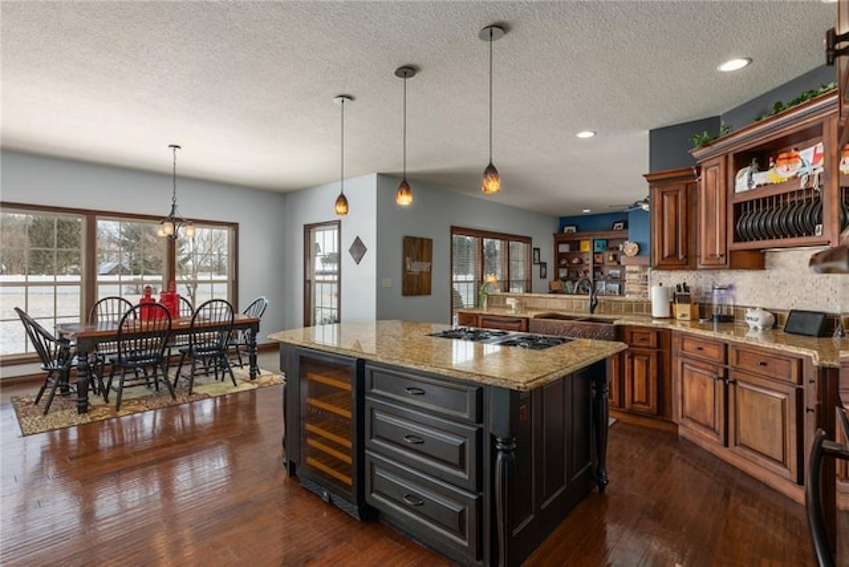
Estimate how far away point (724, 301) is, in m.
3.69
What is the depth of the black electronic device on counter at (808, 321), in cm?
292.6
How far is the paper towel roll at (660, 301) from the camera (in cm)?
396.7
